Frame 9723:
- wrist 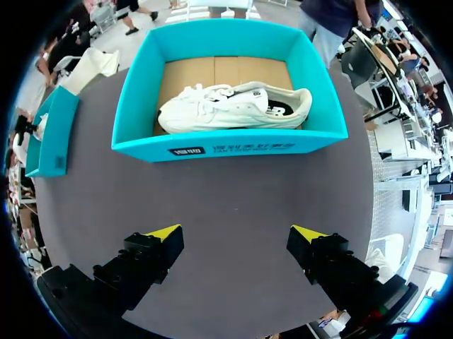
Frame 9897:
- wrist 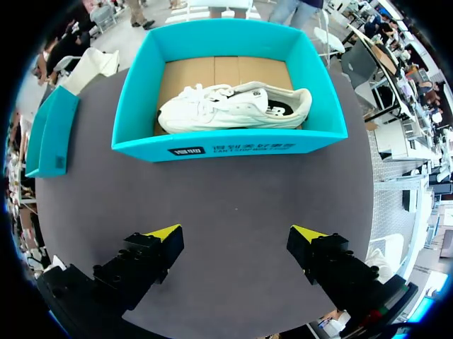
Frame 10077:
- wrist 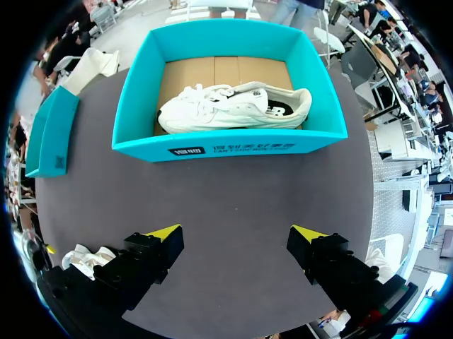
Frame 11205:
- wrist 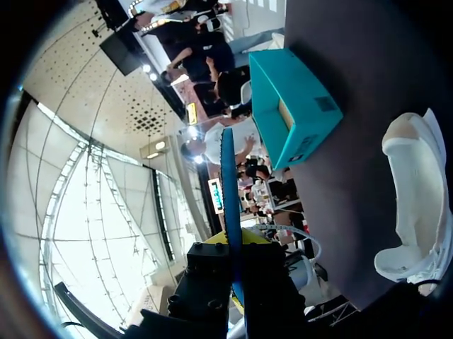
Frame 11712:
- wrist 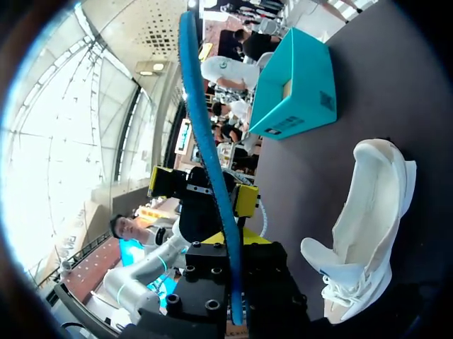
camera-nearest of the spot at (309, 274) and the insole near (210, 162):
The insole near (210, 162)
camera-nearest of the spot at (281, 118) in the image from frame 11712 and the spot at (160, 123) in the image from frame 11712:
The spot at (281, 118) in the image from frame 11712
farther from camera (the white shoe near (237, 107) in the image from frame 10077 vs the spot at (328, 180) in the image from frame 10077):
The spot at (328, 180) in the image from frame 10077
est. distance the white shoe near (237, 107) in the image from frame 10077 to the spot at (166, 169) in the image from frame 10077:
19.8 centimeters
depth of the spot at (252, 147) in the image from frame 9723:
24.7 centimeters
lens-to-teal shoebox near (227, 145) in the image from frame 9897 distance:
22.0 centimeters
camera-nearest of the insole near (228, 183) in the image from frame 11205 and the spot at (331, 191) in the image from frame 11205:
The insole near (228, 183) in the image from frame 11205
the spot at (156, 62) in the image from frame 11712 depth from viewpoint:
414.2 centimeters
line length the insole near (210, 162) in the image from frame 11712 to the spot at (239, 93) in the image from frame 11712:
488.5 centimeters
